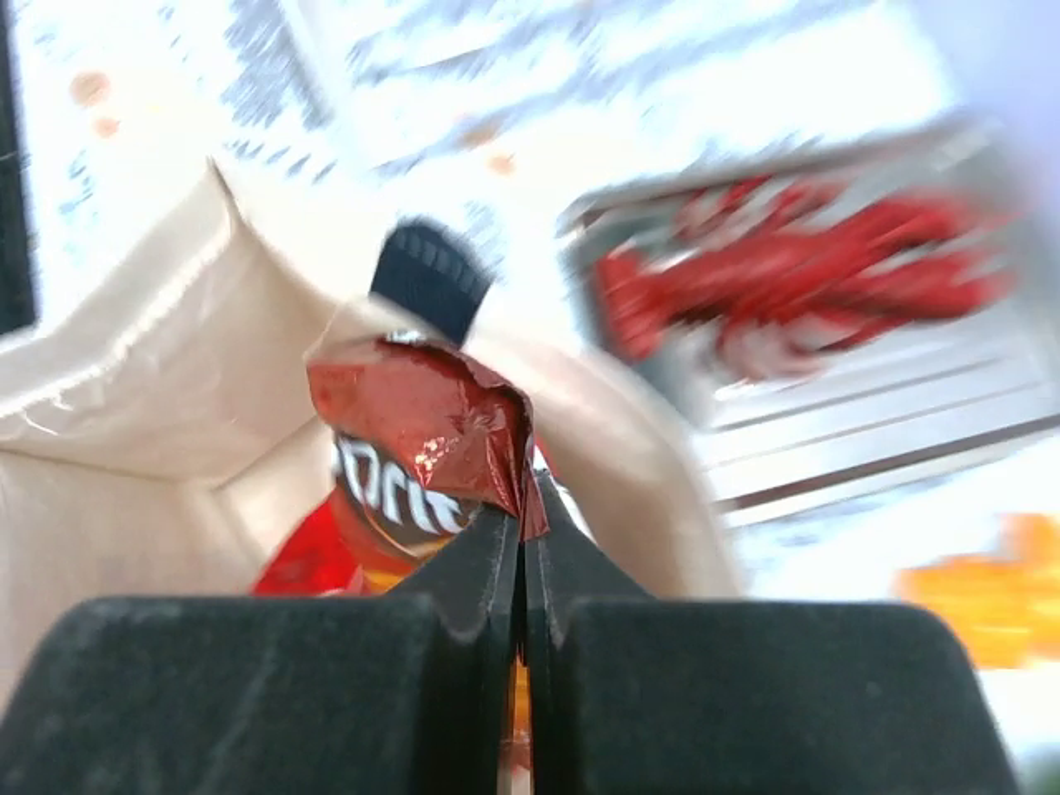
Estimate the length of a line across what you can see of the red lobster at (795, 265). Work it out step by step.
Real size: about 12.5 cm
Edges: (772, 202), (826, 351)
Apparent size = sqrt((826 - 772)^2 + (351 - 202)^2) = 158 px
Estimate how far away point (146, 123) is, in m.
0.51
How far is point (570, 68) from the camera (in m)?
0.54
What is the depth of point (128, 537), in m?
0.30
